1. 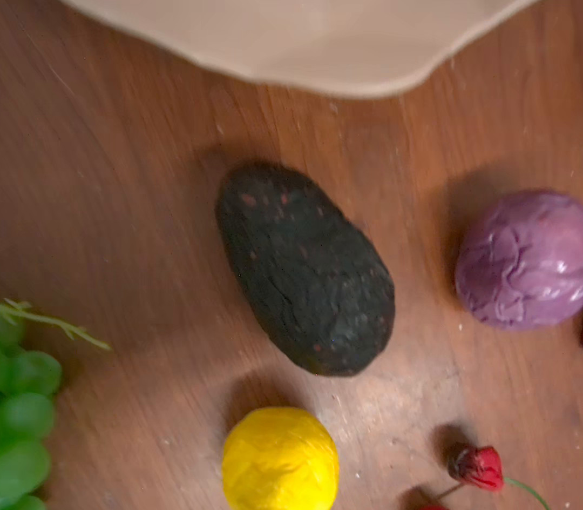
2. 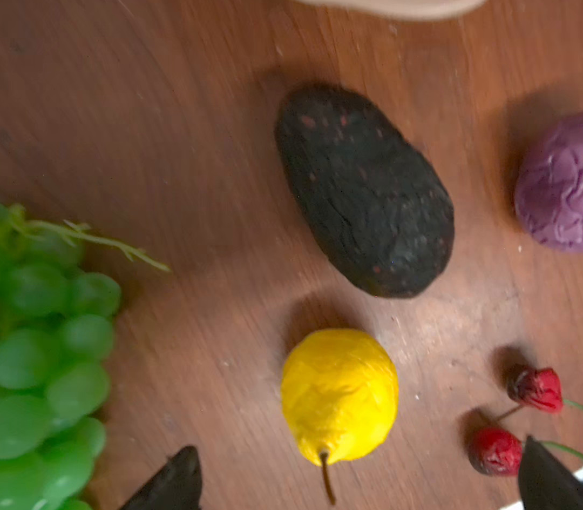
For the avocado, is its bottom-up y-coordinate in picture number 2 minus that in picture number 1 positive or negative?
Positive
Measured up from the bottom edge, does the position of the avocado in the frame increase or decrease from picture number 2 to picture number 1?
Decrease
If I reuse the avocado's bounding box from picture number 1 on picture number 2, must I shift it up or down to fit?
Up
